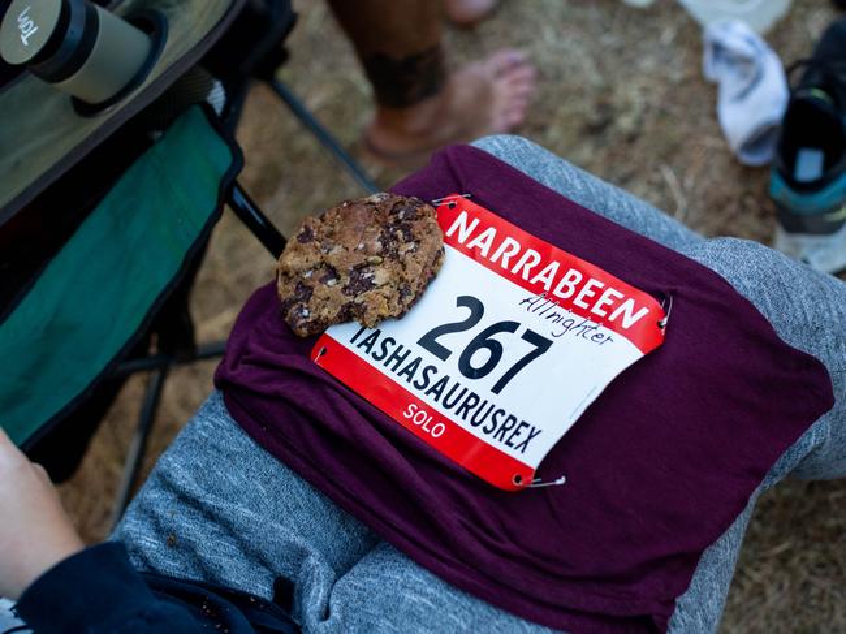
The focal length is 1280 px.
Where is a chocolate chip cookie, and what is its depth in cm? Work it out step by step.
Location: (358, 263)
Edges: (281, 303), (436, 223)
Apparent size = sqrt((436 - 281)^2 + (303 - 223)^2) = 174 px
True size ≈ 13.6 cm
Distance from the camera = focal length * true size / apparent size = 1280 * 13.6 / 174 = 100.0 cm
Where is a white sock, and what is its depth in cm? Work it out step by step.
Location: (746, 89)
Edges: (729, 20), (764, 164)
Apparent size = sqrt((764 - 729)^2 + (164 - 20)^2) = 148 px
True size ≈ 17.4 cm
Distance from the camera = focal length * true size / apparent size = 1280 * 17.4 / 148 = 150.5 cm
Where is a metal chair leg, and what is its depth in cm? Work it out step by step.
Location: (139, 441)
Edges: (113, 527), (162, 367)
Apparent size = sqrt((162 - 113)^2 + (527 - 367)^2) = 167 px
True size ≈ 18.5 cm
Distance from the camera = focal length * true size / apparent size = 1280 * 18.5 / 167 = 141.8 cm
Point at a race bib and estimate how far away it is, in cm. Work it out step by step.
Location: (497, 346)
Edges: (352, 388), (654, 300)
Apparent size = sqrt((654 - 352)^2 + (388 - 300)^2) = 315 px
True size ≈ 23.4 cm
Distance from the camera = focal length * true size / apparent size = 1280 * 23.4 / 315 = 95.1 cm
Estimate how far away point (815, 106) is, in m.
1.37
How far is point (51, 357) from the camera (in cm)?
112.0
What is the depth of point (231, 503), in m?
0.97
